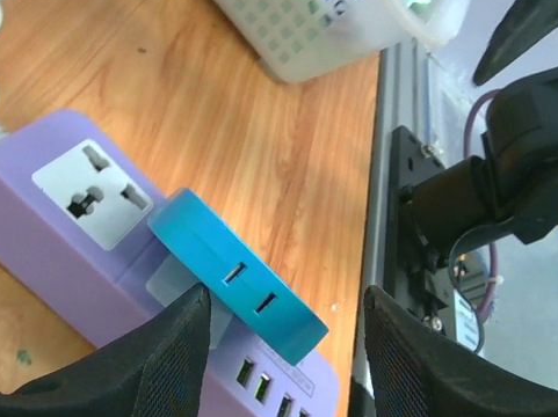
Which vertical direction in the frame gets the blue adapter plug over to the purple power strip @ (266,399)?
down
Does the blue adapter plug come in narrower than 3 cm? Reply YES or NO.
YES
